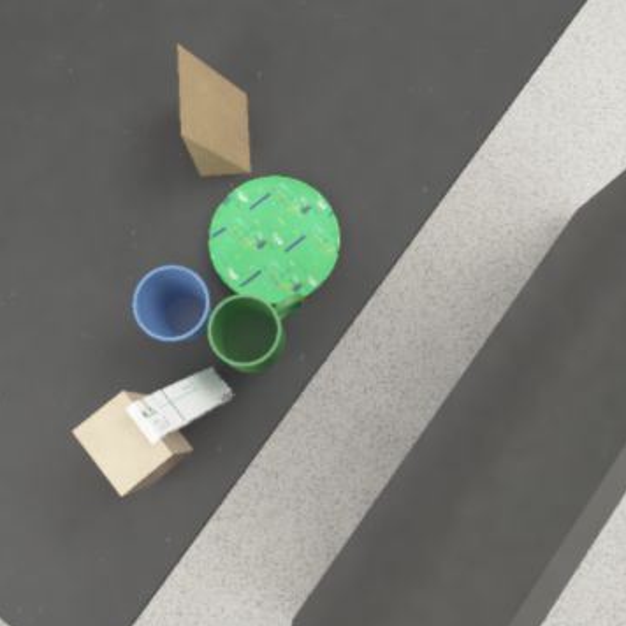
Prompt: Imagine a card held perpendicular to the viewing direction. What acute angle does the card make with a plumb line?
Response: 82°

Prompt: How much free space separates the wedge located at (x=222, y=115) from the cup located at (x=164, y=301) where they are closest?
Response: 0.135 meters

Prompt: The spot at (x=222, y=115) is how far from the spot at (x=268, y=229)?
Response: 0.143 meters

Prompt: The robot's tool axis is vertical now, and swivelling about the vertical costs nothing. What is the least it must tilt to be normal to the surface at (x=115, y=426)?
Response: 0°

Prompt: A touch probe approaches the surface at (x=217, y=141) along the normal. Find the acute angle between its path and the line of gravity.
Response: 65°

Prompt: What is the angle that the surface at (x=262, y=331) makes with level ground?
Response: 0°

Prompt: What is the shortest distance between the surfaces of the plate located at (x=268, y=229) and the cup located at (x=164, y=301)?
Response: 0.031 meters

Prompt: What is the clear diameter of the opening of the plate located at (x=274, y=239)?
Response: 0.150 meters

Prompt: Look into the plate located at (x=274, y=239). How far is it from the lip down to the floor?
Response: 0.008 meters

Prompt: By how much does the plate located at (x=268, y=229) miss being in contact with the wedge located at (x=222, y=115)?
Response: 0.016 meters

